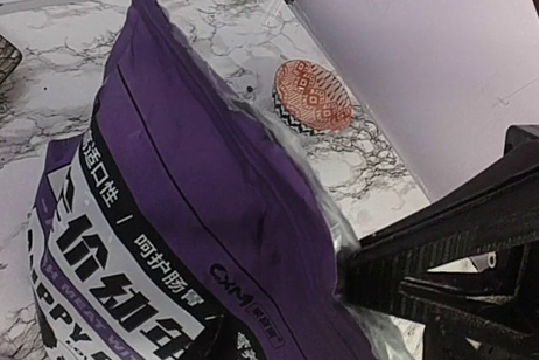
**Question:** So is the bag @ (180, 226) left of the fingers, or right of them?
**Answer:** Left, no doubt.

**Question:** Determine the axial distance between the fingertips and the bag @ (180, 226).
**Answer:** 4.6 centimetres forward.

